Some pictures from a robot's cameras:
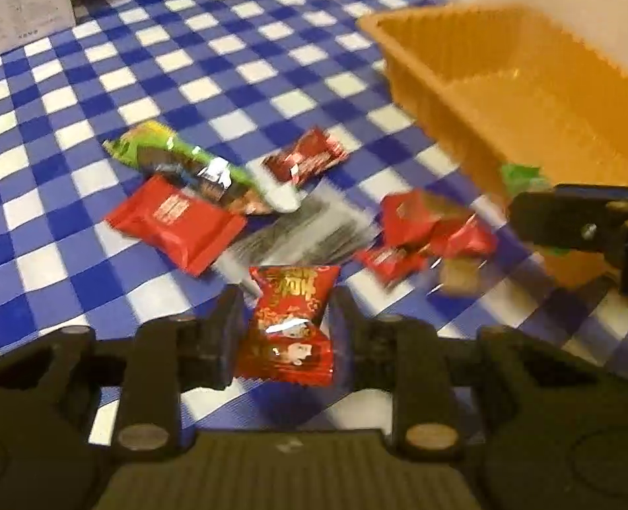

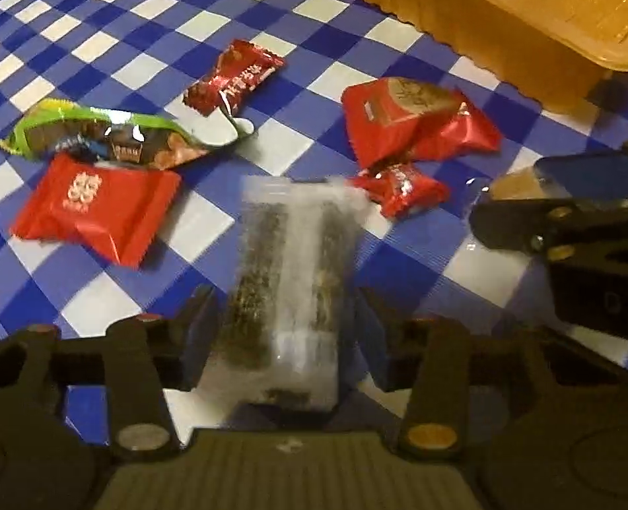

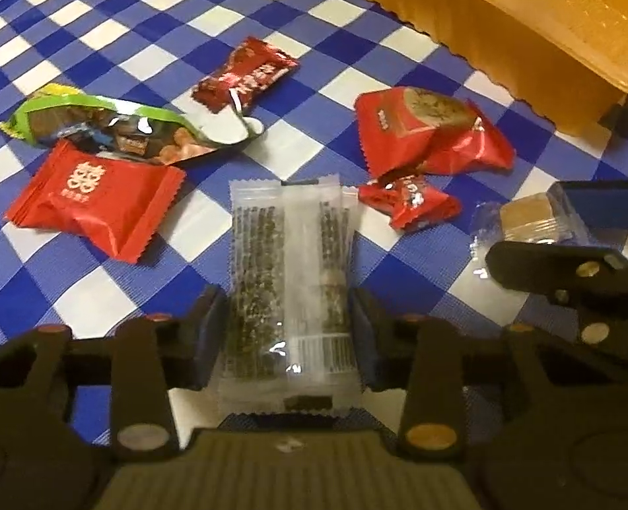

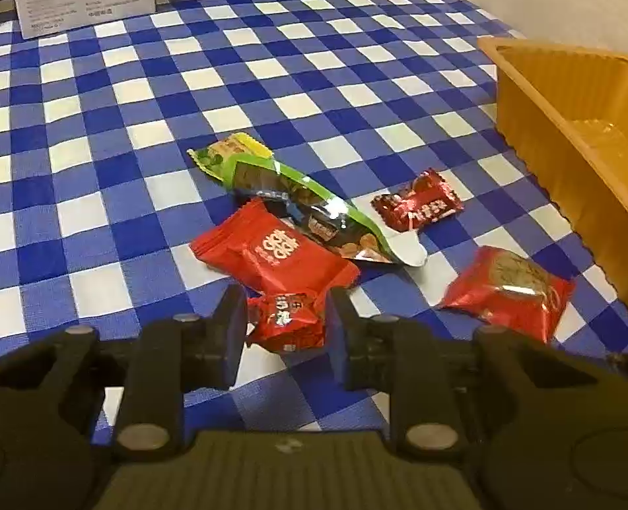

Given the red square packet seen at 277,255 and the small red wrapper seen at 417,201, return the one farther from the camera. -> the small red wrapper
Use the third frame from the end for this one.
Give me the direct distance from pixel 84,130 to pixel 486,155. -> 0.19 m
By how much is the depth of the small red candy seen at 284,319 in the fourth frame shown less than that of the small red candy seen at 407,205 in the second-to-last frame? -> 0.03 m
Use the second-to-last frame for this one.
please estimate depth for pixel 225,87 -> 0.23 m
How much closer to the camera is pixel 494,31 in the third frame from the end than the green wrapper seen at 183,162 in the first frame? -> 0.08 m
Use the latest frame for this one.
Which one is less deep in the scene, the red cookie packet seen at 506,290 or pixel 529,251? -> the red cookie packet seen at 506,290
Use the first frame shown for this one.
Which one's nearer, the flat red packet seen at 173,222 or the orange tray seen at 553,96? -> the flat red packet
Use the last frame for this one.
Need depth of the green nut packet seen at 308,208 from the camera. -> 0.25 m
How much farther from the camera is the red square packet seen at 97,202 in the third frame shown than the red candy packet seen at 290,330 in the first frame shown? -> 0.04 m
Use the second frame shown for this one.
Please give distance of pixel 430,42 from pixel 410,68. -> 0.03 m
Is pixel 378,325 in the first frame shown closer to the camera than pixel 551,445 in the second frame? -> nope
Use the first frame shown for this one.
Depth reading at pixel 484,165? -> 0.31 m
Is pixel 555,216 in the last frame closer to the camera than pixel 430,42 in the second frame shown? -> nope
